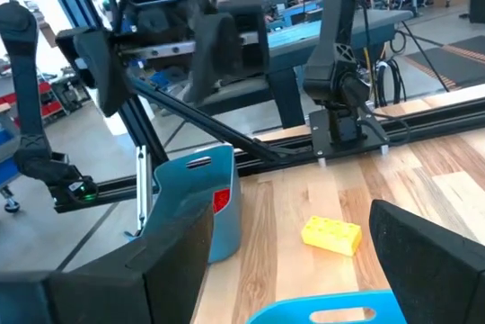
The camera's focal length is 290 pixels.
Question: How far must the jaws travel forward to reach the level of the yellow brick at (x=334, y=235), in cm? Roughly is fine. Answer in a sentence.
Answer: For the fingertips to be even with the yellow brick at (x=334, y=235), the arm must advance 19 cm.

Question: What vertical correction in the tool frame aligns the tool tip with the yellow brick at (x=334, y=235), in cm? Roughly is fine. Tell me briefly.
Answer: Move the gripper 14 cm down.

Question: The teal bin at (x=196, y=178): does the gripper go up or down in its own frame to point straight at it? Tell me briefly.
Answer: The gripper should go down.

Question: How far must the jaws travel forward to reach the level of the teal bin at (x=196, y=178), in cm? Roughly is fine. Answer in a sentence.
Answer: For the fingertips to be even with the teal bin at (x=196, y=178), the arm must advance 39 cm.

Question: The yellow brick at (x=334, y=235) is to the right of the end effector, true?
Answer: Yes.

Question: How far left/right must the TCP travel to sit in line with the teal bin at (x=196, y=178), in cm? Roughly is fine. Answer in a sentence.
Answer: Measured sideways from the fingers, the position of the teal bin at (x=196, y=178) is 14 cm to the left.

